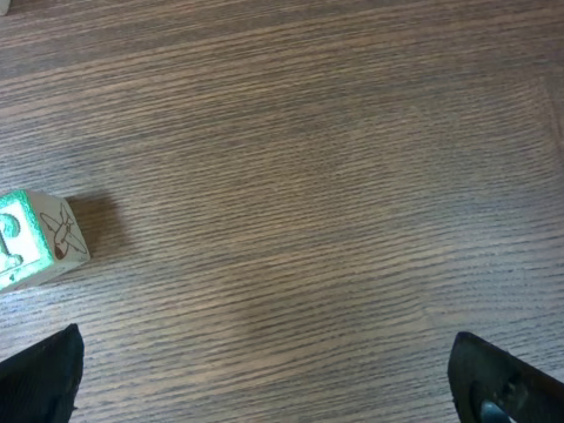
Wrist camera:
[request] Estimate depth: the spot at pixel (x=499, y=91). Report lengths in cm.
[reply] Approx. 17.6 centimeters.
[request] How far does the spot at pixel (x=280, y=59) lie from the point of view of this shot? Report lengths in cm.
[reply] Approx. 17.1 centimeters.
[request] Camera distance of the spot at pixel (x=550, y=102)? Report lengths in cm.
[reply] Approx. 17.8 centimeters.
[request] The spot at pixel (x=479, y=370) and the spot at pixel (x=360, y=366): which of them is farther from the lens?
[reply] The spot at pixel (x=360, y=366).
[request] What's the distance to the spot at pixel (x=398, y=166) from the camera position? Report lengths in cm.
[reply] Approx. 17.1 centimeters.
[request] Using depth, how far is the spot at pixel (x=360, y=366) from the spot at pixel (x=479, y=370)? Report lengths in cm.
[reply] Approx. 8.5 centimeters.
